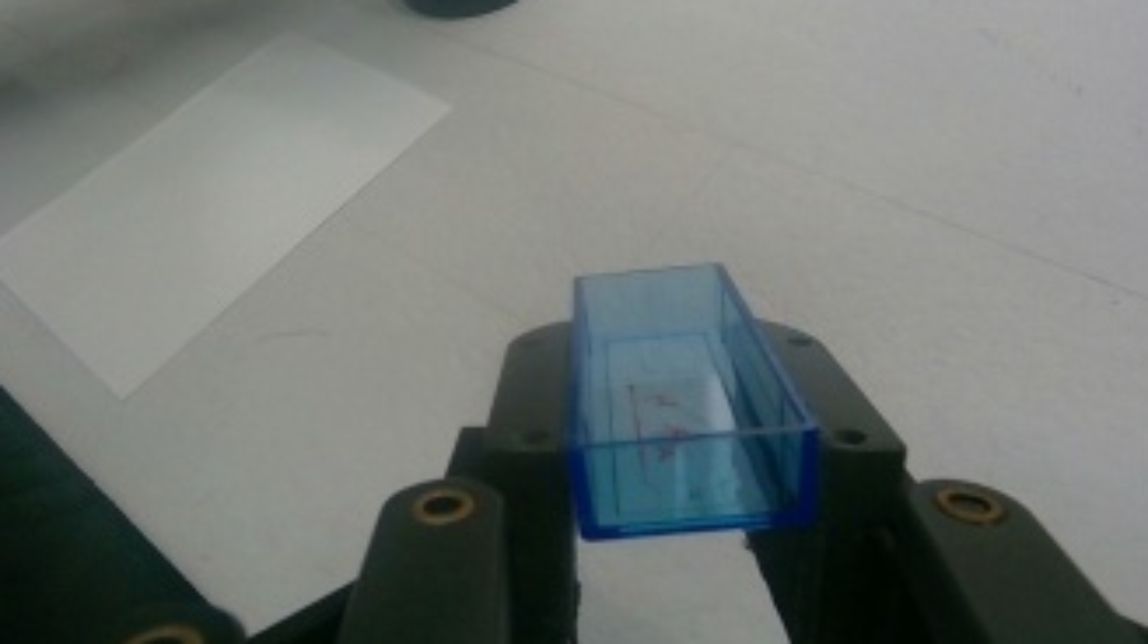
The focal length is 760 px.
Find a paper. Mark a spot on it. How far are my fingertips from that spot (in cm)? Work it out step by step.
Where the fingertips would meet: at (650, 386), depth: about 11.2 cm
Paper: at (218, 204), depth: about 27.0 cm
Forward = object depth - fingertip depth = 27.0 - 11.2 = 15.8 cm
Right of the fingertips: about -14.1 cm
Down from the fingertips: about -5.5 cm
Total distance = sqrt(forward^2 + right^2 + down^2) = sqrt(15.8^2 + (-14.1)^2 + (-5.5)^2) = 21.9 cm
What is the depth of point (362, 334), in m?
0.228
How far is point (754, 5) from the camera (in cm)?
28.5
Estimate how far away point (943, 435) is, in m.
0.183
